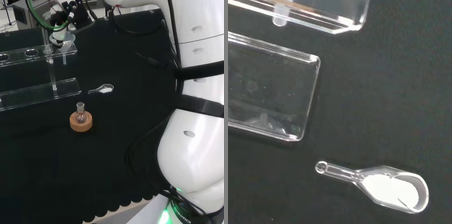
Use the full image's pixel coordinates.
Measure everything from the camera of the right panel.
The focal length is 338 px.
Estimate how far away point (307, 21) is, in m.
0.17
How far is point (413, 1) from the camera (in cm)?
42.6
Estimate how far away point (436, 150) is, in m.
0.35
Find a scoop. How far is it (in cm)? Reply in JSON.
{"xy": [386, 186], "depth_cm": 31.9}
